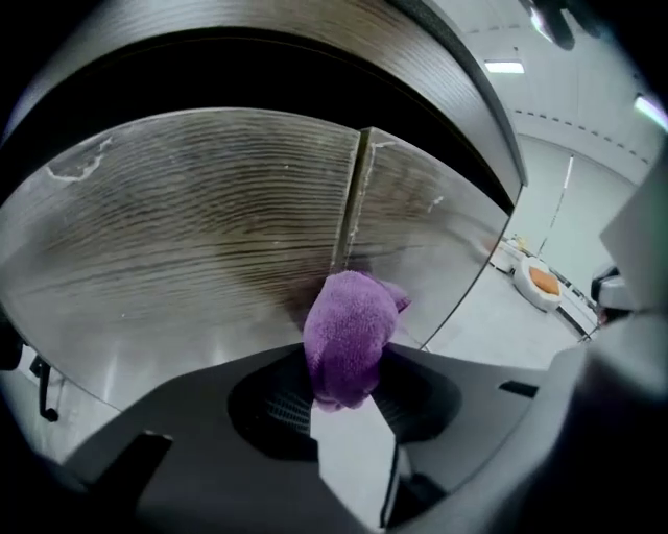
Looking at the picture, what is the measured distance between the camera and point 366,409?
448 millimetres

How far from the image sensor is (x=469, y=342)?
0.733m

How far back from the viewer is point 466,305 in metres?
1.040

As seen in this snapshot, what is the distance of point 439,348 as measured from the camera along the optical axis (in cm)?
69.1

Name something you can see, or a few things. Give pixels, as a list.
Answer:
- purple cloth (352, 333)

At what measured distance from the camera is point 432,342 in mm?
723
